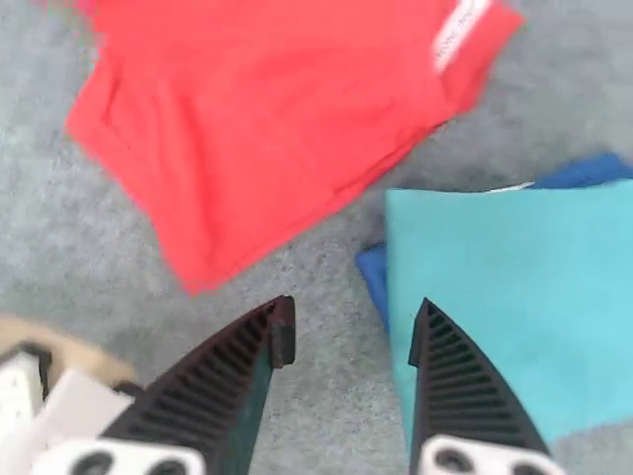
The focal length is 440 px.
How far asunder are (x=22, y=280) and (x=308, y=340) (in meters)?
0.16

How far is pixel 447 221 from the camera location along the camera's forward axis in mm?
222

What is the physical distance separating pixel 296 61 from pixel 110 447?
0.659 ft

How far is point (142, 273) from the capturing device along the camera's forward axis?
9.60 inches

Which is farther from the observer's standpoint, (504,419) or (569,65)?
(569,65)

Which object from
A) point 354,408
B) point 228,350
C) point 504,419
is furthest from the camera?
point 354,408

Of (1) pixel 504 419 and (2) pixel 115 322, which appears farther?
(2) pixel 115 322

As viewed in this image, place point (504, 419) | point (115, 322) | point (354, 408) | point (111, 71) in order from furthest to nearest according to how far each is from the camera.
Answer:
point (354, 408), point (115, 322), point (111, 71), point (504, 419)

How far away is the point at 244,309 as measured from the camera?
260 millimetres

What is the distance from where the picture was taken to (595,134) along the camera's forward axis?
0.28 m

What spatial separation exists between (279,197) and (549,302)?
0.495 feet

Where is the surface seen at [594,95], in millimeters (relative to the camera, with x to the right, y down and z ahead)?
(163, -86, 270)

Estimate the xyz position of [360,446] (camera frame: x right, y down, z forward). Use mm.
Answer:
(23, 140, 299)

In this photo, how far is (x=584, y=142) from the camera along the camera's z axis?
0.28 meters

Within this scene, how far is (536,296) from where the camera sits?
0.23 m

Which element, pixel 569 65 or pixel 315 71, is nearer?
pixel 315 71

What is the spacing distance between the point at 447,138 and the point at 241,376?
20.2 centimetres

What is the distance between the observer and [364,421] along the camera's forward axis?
0.30 meters

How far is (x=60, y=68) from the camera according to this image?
212 millimetres

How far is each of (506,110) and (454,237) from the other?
9.3 centimetres

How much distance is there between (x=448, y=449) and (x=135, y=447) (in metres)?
0.05

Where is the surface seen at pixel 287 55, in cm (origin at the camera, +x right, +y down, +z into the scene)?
(-1.9, -9.3, 22.8)

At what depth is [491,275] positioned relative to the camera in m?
0.22
